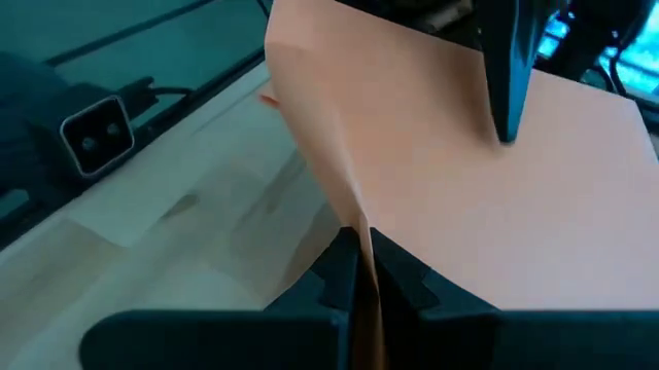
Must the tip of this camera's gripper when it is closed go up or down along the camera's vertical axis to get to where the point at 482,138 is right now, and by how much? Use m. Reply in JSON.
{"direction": "up", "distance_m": 0.041}

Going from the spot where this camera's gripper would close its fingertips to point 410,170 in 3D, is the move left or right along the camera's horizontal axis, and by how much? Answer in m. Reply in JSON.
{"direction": "right", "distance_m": 0.024}

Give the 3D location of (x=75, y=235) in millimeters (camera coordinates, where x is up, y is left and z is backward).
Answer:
(-29, 148, -193)

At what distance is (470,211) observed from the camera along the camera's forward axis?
0.14m

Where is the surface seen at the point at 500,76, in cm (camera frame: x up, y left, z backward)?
(5.0, -7.8, -14.9)

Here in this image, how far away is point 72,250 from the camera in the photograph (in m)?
0.19

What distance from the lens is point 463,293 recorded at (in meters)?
0.06

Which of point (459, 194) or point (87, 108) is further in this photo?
point (87, 108)

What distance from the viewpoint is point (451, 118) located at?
153 millimetres

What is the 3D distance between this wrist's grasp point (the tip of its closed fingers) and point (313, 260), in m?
0.11

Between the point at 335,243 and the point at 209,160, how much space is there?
0.19 meters

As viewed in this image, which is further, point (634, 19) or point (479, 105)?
point (634, 19)

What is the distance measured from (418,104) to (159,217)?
0.566ft

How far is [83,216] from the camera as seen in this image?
0.665 ft

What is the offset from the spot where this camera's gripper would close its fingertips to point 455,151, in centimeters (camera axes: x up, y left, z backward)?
(3.4, -4.6, -3.9)

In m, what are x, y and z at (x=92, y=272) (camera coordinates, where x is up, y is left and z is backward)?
(-0.048, 0.130, -0.182)

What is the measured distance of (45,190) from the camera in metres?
0.20

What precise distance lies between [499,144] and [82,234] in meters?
0.23

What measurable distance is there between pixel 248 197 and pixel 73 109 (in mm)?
115

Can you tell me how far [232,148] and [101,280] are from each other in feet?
0.43

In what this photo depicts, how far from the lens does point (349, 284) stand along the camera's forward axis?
6.7 cm

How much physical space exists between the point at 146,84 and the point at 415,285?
0.26 m

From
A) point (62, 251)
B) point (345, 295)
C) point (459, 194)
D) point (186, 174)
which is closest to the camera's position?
point (345, 295)

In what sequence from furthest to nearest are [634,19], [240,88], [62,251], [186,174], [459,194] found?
[634,19] > [240,88] > [186,174] > [62,251] > [459,194]

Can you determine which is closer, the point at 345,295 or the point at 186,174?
the point at 345,295

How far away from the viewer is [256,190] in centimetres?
24.7

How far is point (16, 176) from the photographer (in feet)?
0.66
